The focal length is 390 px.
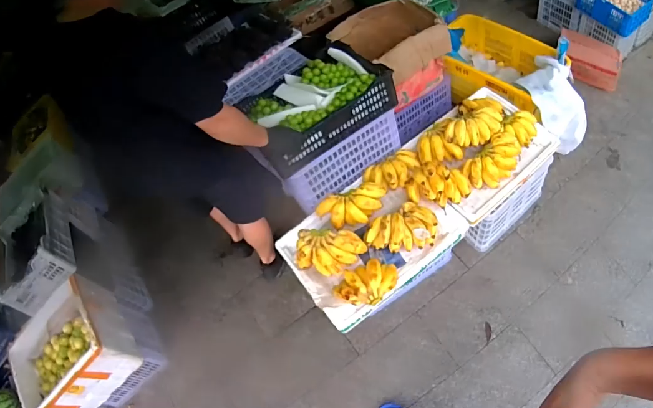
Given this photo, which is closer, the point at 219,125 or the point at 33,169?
the point at 219,125

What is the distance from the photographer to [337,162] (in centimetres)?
139.1

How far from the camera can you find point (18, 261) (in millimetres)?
1364

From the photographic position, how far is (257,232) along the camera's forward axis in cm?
148.7

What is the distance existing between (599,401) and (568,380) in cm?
112.3

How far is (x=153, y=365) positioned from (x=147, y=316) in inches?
10.07

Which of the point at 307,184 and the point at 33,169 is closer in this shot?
the point at 307,184

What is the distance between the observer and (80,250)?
4.840 feet

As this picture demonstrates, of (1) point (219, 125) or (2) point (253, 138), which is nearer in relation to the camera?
(1) point (219, 125)

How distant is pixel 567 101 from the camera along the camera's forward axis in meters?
1.418

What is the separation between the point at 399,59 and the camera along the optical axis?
1.431m

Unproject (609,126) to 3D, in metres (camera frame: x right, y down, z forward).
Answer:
(1.455, -0.478, 1.585)

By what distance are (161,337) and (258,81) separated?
1297 millimetres

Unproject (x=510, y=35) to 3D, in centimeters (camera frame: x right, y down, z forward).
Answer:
(93.6, -91.8, 170.6)

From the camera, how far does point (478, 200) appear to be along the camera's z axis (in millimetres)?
1310

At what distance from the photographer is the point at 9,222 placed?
1382mm

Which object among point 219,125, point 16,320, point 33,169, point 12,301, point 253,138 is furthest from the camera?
point 33,169

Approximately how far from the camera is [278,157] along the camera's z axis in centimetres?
123.1

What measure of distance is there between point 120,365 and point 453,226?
1.352m

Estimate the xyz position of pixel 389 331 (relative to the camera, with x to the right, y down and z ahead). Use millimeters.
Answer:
(252, 501, 1456)

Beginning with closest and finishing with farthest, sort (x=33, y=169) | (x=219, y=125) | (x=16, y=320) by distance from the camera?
1. (x=219, y=125)
2. (x=16, y=320)
3. (x=33, y=169)

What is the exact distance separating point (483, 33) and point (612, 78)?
2.717 feet

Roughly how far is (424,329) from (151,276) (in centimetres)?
139.4
